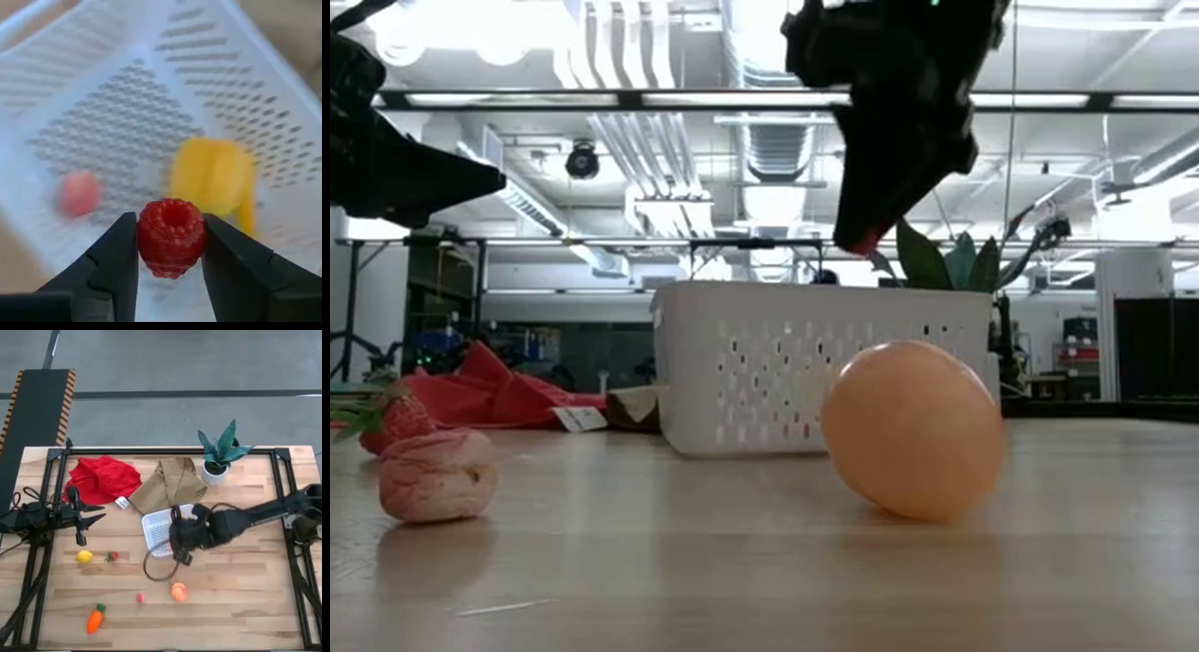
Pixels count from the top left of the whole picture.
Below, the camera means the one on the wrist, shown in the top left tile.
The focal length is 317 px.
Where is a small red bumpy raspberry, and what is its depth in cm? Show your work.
Pixel: (171, 237)
Edge pixels: (171, 198), (171, 277)
Apparent span = 277 − 198 = 79 px
Real span ≈ 2.7 cm
Depth = focal length × real span ÷ apparent span = 317 × 2.7 ÷ 79 = 10.8 cm
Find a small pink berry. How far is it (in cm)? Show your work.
Pixel: (77, 191)
Edge pixels: (57, 195), (101, 195)
Apparent span = 101 − 57 = 44 px
Real span ≈ 2.9 cm
Depth = focal length × real span ÷ apparent span = 317 × 2.9 ÷ 44 = 20.9 cm
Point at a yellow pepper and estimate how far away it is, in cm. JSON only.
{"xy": [215, 176], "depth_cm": 19.2}
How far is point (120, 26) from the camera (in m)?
0.215
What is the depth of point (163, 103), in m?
0.236
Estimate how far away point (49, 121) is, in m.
0.223
